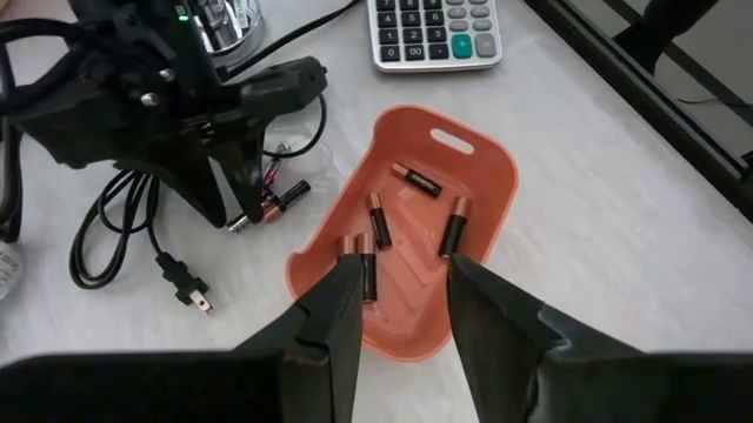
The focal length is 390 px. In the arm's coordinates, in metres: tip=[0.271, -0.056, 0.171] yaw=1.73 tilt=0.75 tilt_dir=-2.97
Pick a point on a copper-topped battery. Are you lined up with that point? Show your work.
Copper-topped battery: at (414, 178)
Going straight down, the gripper lands at: (396, 331)
Gap right in the image ≈ 0.015 m
Gap up in the image ≈ 0.114 m
Image right, in the arm's axes = (cos(yaw), sin(yaw)) = (cos(1.73), sin(1.73)) = (-0.159, 0.987)
Image up, in the arm's axes = (-sin(yaw), cos(yaw)) = (-0.987, -0.159)
Move = gap right × image right + gap up × image up = 0.015 × (-0.159, 0.987) + 0.114 × (-0.987, -0.159) = (-0.115, -0.003) m
Target = tip + move = (0.271, -0.056) + (-0.115, -0.003) = (0.156, -0.059) m
Length of the move = √((-0.115)² + (-0.003)²) = 0.115 m
Lined up (within 0.02 m)? 0.115 ≥ 0.02, so no
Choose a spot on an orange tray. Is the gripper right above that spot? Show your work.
Orange tray: at (406, 321)
Going straight down, the gripper lands at: (396, 331)
Gap right in the image ≈ 0.007 m
Gap up in the image ≈ 0.007 m
Image right, in the arm's axes = (cos(yaw), sin(yaw)) = (cos(1.73), sin(1.73)) = (-0.159, 0.987)
Image up, in the arm's axes = (-sin(yaw), cos(yaw)) = (-0.987, -0.159)
Move = gap right × image right + gap up × image up = 0.007 × (-0.159, 0.987) + 0.007 × (-0.987, -0.159) = (-0.008, 0.006) m
Target = tip + move = (0.271, -0.056) + (-0.008, 0.006) = (0.263, -0.050) m
Length of the move = √((-0.008)² + 0.006²) = 0.010 m
Lined up (within 0.02 m)? 0.010 < 0.02, so yes
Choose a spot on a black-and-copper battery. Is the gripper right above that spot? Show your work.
Black-and-copper battery: at (461, 205)
Going straight down, the gripper lands at: (396, 331)
Gap right in the image ≈ 0.050 m
Gap up in the image ≈ 0.091 m
Image right, in the arm's axes = (cos(yaw), sin(yaw)) = (cos(1.73), sin(1.73)) = (-0.159, 0.987)
Image up, in the arm's axes = (-sin(yaw), cos(yaw)) = (-0.987, -0.159)
Move = gap right × image right + gap up × image up = 0.050 × (-0.159, 0.987) + 0.091 × (-0.987, -0.159) = (-0.098, 0.035) m
Target = tip + move = (0.271, -0.056) + (-0.098, 0.035) = (0.173, -0.021) m
Length of the move = √((-0.098)² + 0.035²) = 0.104 m
Lined up (within 0.02 m)? 0.104 ≥ 0.02, so no
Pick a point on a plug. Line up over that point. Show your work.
Plug: at (192, 287)
Going straight down, the gripper lands at: (396, 331)
Gap right in the image ≈ -0.139 m
Gap up in the image ≈ 0.027 m
Image right, in the arm's axes = (cos(yaw), sin(yaw)) = (cos(1.73), sin(1.73)) = (-0.159, 0.987)
Image up, in the arm's axes = (-sin(yaw), cos(yaw)) = (-0.987, -0.159)
Move = gap right × image right + gap up × image up = -0.139 × (-0.159, 0.987) + 0.027 × (-0.987, -0.159) = (-0.005, -0.141) m
Target = tip + move = (0.271, -0.056) + (-0.005, -0.141) = (0.266, -0.197) m
Length of the move = √((-0.005)² + (-0.141)²) = 0.141 m
Lined up before moving (within 0.02 m)? 0.141 ≥ 0.02, so no
